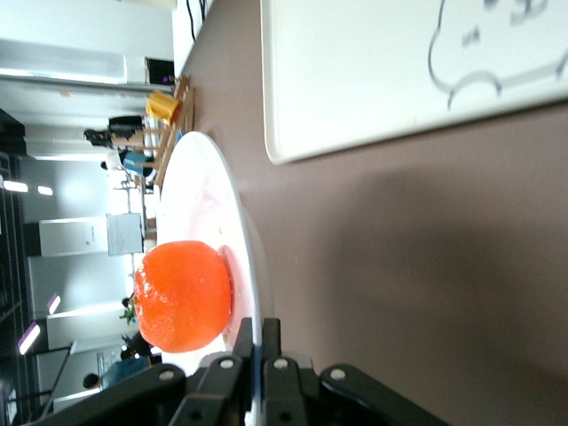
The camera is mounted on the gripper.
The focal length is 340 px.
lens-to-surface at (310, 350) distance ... 37.4 centimeters
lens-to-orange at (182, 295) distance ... 20.7 centimeters
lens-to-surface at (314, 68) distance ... 32.3 centimeters
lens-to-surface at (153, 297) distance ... 20.4 centimeters
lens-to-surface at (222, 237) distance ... 24.4 centimeters
